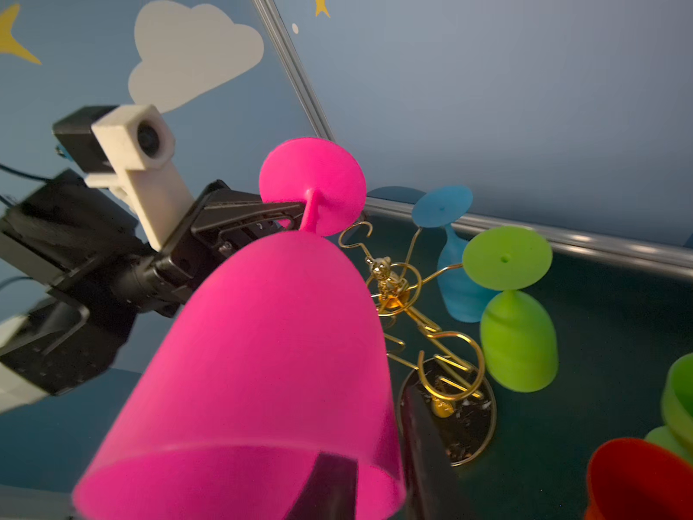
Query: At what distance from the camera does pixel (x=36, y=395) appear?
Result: That's 278 millimetres.
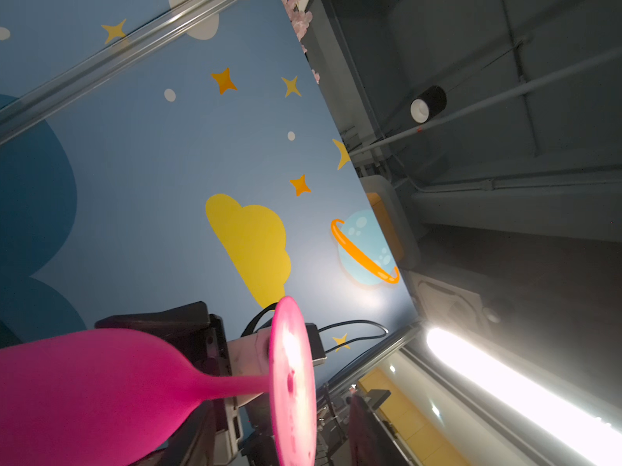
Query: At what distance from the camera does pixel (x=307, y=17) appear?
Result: That's 812 millimetres.
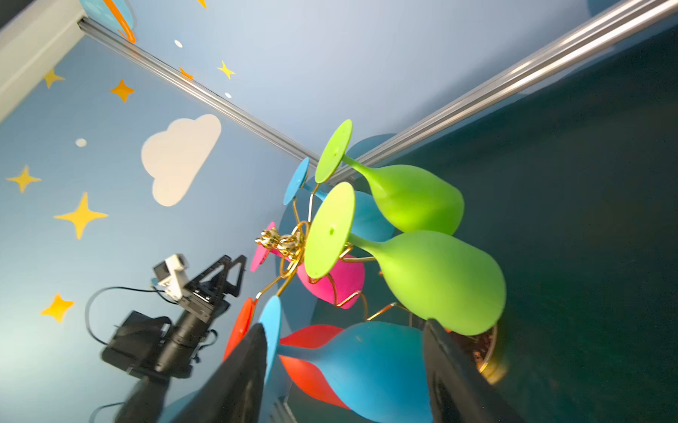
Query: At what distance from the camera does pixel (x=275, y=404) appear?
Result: That's 832 millimetres.
